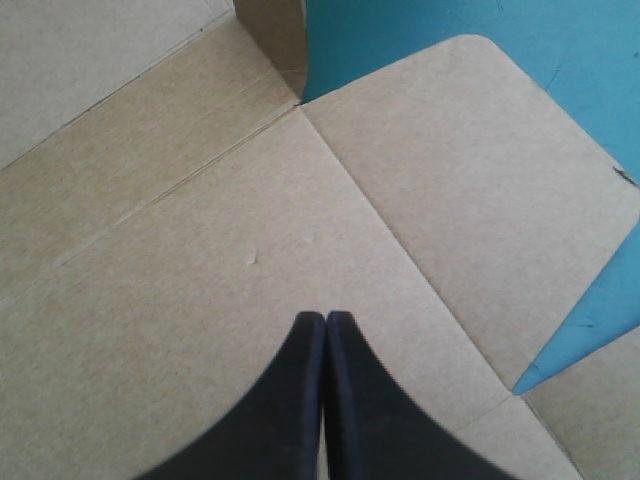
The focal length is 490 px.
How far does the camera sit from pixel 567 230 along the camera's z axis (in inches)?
8.88

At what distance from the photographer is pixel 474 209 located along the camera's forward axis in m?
0.240

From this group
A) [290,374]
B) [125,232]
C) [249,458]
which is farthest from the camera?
[125,232]

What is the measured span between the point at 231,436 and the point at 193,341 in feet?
0.584

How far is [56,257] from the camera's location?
10.70 inches

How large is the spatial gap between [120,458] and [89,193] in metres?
0.141

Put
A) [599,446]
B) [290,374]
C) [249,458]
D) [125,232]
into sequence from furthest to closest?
[125,232], [599,446], [290,374], [249,458]

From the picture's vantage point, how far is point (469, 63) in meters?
0.271

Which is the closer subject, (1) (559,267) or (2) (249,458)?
(2) (249,458)

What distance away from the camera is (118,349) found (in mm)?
245

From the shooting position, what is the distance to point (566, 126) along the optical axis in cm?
24.4

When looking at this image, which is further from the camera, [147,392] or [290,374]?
[147,392]

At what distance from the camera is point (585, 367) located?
0.670 ft

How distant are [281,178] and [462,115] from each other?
10.1cm

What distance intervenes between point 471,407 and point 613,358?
61 millimetres

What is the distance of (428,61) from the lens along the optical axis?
0.278 meters

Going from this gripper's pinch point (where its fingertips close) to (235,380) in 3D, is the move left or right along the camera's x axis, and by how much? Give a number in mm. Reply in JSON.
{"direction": "left", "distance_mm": 40}

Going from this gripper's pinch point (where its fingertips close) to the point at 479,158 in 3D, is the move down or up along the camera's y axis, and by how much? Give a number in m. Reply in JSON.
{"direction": "up", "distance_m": 0.061}

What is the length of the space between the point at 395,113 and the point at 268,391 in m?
0.213

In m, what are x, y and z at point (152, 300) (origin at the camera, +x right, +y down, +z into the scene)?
(-0.084, 0.042, 0.250)

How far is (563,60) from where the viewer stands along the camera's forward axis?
0.842 feet

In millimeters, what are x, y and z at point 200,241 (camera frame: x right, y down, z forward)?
(-62, 13, 257)

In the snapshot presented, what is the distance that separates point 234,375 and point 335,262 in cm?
7.0

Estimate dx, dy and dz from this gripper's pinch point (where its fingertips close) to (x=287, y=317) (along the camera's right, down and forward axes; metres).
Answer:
(-0.016, 0.015, 0.110)

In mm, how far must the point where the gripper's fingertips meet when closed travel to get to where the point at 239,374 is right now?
119

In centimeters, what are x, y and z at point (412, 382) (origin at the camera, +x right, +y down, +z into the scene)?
(4.0, 7.2, 21.4)

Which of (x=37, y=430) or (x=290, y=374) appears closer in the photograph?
(x=290, y=374)
